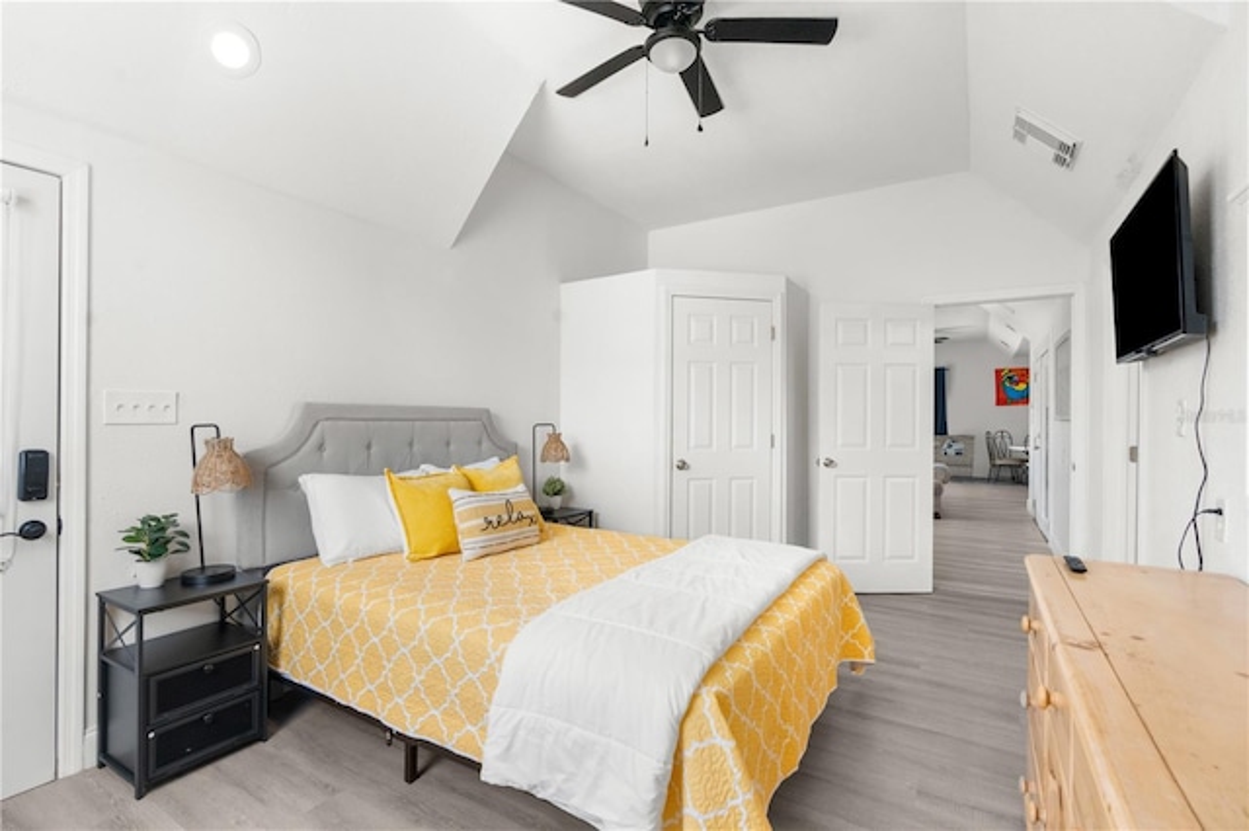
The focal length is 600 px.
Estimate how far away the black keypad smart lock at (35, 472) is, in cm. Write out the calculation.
Edges: (33, 449), (33, 501)
Physical span ≈ 17.9 cm
Span in pixels = 501 − 449 = 52 px
Depth = focal length × physical span ÷ span in pixels = 600 × 17.9 ÷ 52 = 206.5 cm
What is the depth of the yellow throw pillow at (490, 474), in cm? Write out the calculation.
Edges: (458, 472), (519, 459)
Physical span ≈ 32.7 cm
Span in pixels = √((519 − 458)² + (472 − 459)²) = 62 px
Depth = focal length × physical span ÷ span in pixels = 600 × 32.7 ÷ 62 = 316.5 cm
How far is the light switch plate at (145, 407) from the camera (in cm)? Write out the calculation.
Edges: (103, 407), (178, 407)
Physical span ≈ 28.7 cm
Span in pixels = 178 − 103 = 75 px
Depth = focal length × physical span ÷ span in pixels = 600 × 28.7 ÷ 75 = 229.6 cm
